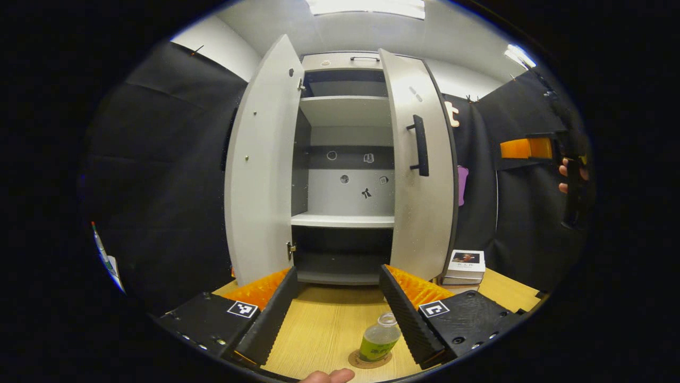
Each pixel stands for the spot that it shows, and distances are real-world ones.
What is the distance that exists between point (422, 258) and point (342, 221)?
24.0 centimetres

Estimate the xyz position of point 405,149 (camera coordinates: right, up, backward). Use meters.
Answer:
(0.117, 0.090, -0.279)

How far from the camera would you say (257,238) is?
0.270 m

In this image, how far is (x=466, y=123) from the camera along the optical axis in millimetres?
909

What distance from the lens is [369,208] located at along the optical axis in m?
0.705

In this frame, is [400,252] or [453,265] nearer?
[400,252]

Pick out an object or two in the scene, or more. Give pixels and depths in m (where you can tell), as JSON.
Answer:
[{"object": "cabinet", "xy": [345, 159], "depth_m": 0.704}, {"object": "bottle", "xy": [379, 340]}, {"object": "round coaster", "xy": [361, 363]}, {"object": "wooden tabletop", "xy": [324, 329]}]

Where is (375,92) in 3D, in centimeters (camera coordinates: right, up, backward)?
(16.0, 51.0, -61.3)

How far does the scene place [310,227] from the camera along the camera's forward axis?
0.684 m

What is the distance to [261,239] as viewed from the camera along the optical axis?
0.932ft

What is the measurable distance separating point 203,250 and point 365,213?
87.7cm

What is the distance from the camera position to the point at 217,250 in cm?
75.0

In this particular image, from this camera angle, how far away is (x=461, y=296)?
0.063 meters

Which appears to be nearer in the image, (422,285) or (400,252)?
(422,285)

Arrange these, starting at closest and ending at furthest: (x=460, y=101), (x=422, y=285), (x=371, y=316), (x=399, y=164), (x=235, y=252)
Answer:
(x=422, y=285)
(x=235, y=252)
(x=399, y=164)
(x=371, y=316)
(x=460, y=101)

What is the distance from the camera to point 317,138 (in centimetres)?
70.9

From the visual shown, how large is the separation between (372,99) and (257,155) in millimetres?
427

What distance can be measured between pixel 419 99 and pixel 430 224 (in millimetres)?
331
